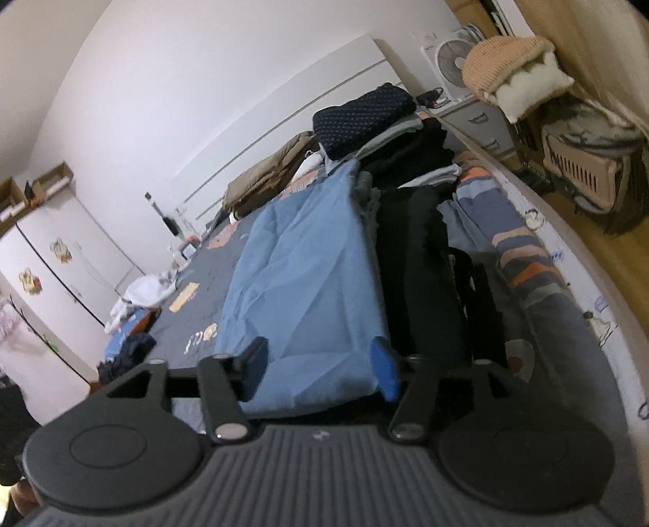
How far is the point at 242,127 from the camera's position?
5.568ft

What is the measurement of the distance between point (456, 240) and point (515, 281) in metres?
0.158

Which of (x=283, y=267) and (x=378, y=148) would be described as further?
(x=378, y=148)

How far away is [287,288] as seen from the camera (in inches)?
9.23

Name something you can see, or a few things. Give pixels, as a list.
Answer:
- white wardrobe (61, 260)

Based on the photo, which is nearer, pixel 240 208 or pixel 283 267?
pixel 283 267

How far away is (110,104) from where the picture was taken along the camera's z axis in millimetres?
1590

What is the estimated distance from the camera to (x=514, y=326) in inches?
11.36

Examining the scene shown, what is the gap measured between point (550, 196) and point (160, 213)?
2.524 meters

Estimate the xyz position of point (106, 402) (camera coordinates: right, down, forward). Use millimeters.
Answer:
(-53, 32, 55)

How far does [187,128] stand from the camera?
173.5 centimetres

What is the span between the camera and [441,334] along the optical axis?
153 mm

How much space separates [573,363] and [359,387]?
225mm

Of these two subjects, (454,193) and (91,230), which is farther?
(91,230)

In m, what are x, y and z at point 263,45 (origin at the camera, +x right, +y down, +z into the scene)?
(-0.345, -1.328, 1.367)

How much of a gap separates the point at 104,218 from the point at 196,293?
1959mm

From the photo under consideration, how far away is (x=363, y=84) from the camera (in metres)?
1.429

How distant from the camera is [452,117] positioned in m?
1.145
